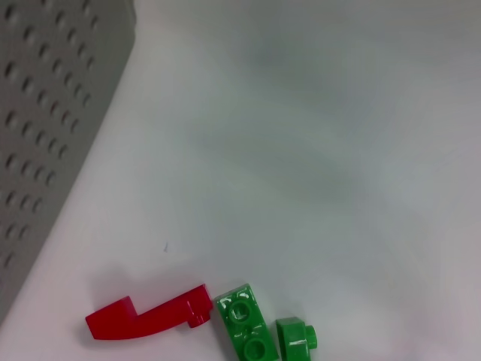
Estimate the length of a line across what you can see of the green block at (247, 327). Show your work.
True span ≈ 1.5 cm
Edges: (229, 335), (264, 320)
Apparent span = √((264 - 229)² + (335 - 320)²) = 38 px
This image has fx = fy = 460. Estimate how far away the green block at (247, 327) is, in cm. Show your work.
Depth = focal length · true span / apparent span = 460 · 1.5 / 38 = 18.2 cm
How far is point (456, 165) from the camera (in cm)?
20.8
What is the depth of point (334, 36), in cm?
21.3
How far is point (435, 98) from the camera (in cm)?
21.1
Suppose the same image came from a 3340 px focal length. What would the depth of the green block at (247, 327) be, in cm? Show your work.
Depth = focal length · true span / apparent span = 3340 · 1.5 / 38 = 131.8 cm
